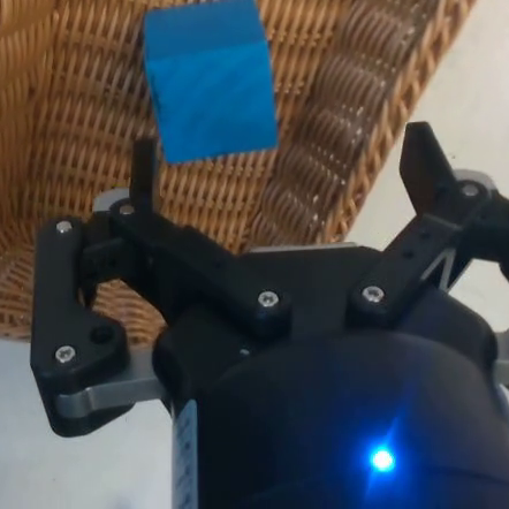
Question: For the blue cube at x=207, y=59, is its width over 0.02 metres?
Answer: Yes.

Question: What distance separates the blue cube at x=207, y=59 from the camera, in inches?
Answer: 10.7 inches.

